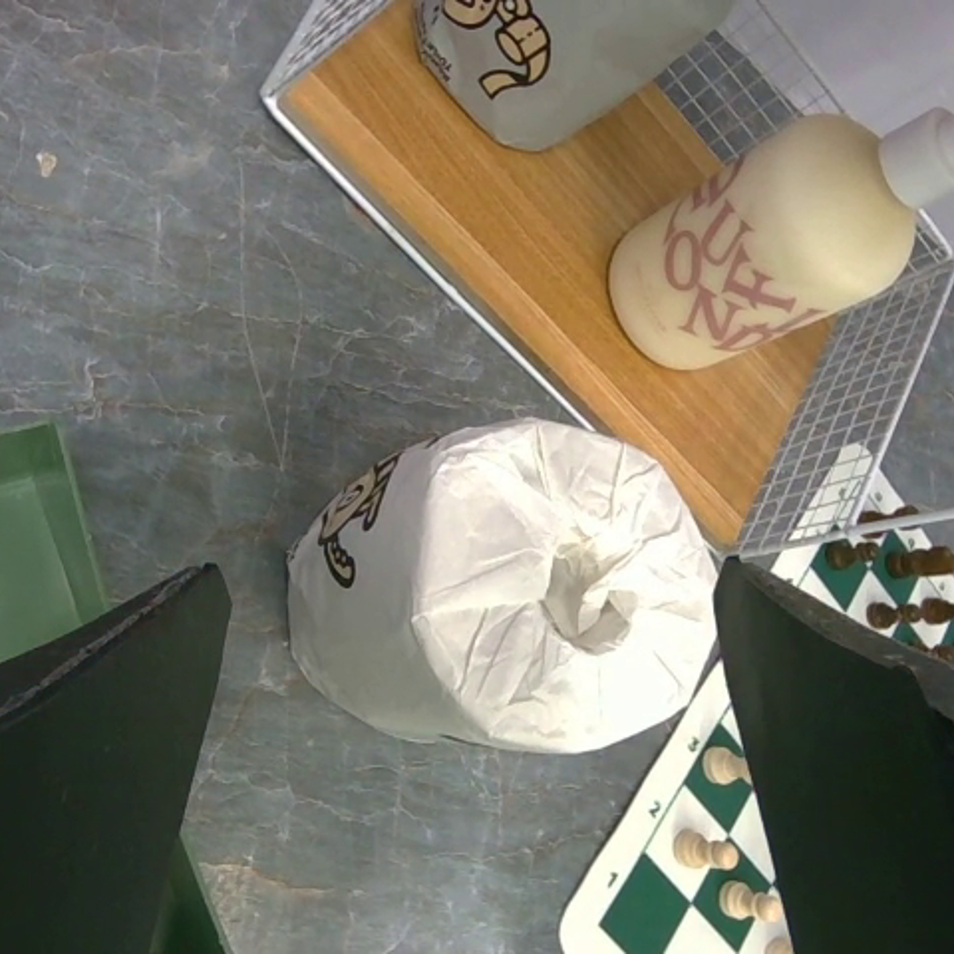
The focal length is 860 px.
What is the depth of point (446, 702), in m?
0.231
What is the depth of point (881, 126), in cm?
54.3
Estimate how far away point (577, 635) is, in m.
0.263
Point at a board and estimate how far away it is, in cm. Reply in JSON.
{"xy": [644, 903], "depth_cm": 37.0}
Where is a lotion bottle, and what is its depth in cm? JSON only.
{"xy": [780, 243], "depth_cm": 32.9}
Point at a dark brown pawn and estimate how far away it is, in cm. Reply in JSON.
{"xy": [933, 561], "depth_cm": 48.3}
